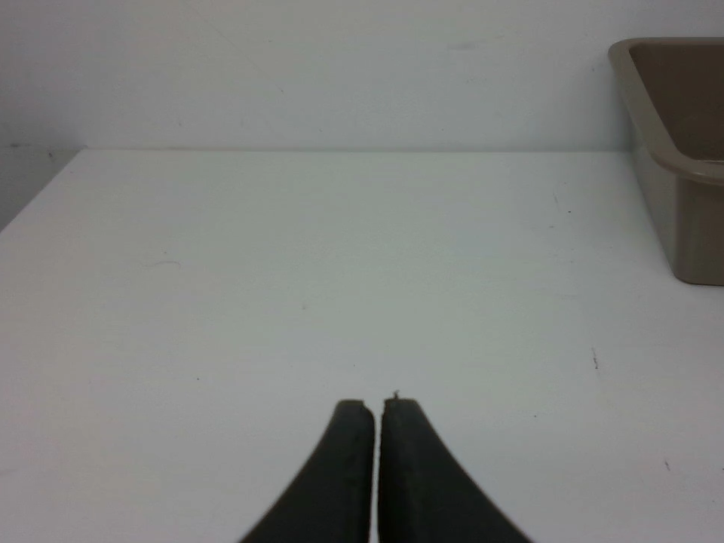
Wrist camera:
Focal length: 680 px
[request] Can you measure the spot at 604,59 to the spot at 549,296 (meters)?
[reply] 0.223 metres.
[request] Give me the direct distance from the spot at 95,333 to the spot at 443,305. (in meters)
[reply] 0.207 metres.
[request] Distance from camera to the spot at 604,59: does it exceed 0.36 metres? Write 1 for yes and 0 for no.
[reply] 1
